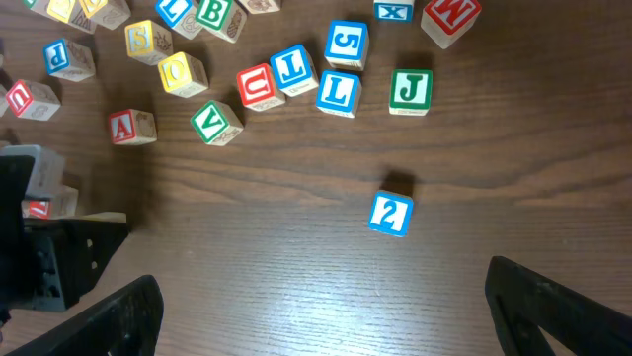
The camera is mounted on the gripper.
Question: By how much, and which way, is the yellow block at (x=174, y=69) off to the side of the gripper in millimetres? Write numbers in words.
Answer: One hundred twenty-nine millimetres left.

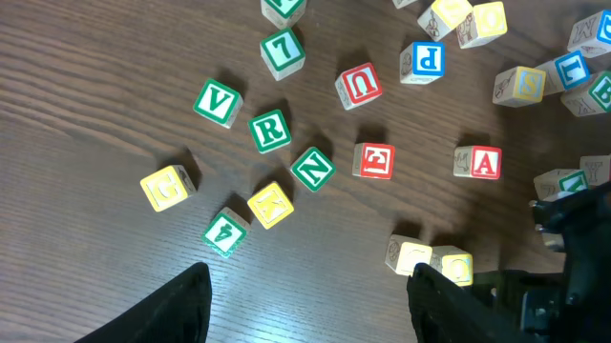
Question: By how much, and which way, is the yellow block at (x=484, y=13) off to the side of the gripper in millimetres? Write numbers in words.
Answer: One hundred sixty-three millimetres right.

